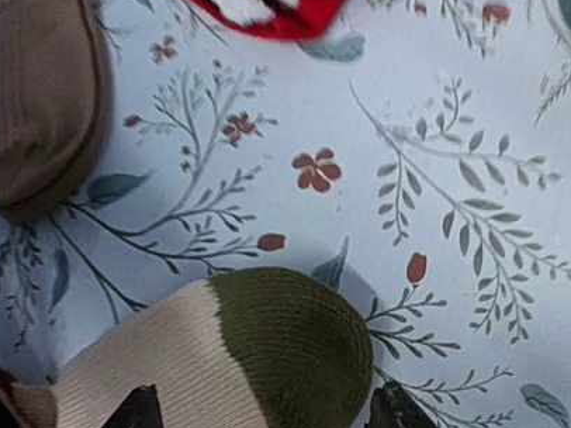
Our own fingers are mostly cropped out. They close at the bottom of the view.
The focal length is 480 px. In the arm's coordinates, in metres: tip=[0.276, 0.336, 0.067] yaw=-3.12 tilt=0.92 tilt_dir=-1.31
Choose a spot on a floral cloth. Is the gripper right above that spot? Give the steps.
Floral cloth: at (440, 158)
Going straight down, the gripper lands at: (299, 398)
Gap right in the image ≈ 0.048 m
Gap up in the image ≈ 0.072 m
Image right, in the arm's axes = (cos(yaw), sin(yaw)) = (cos(-3.12), sin(-3.12)) = (-1.000, -0.022)
Image up, in the arm's axes = (-sin(yaw), cos(yaw)) = (0.022, -1.000)
Move = gap right · image right + gap up · image up = 0.048 · (-1.000, -0.022) + 0.072 · (0.022, -1.000) = (-0.046, -0.073) m
Goal = tip + move = (0.276, 0.336) + (-0.046, -0.073) = (0.230, 0.263) m
Length of the move = √((-0.046)² + (-0.073)²) = 0.086 m
Lined up (within 0.02 m)? 0.086 ≥ 0.02, so no
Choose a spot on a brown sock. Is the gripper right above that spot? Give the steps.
Brown sock: at (47, 79)
Going straight down, the gripper lands at: (299, 398)
Gap right in the image ≈ -0.120 m
Gap up in the image ≈ 0.140 m
Image right, in the arm's axes = (cos(yaw), sin(yaw)) = (cos(-3.12), sin(-3.12)) = (-1.000, -0.022)
Image up, in the arm's axes = (-sin(yaw), cos(yaw)) = (0.022, -1.000)
Move = gap right · image right + gap up · image up = -0.120 · (-1.000, -0.022) + 0.140 · (0.022, -1.000) = (0.123, -0.137) m
Goal = tip + move = (0.276, 0.336) + (0.123, -0.137) = (0.399, 0.199) m
Length of the move = √(0.123² + (-0.137)²) = 0.184 m
Lined up (within 0.02 m)? 0.184 ≥ 0.02, so no
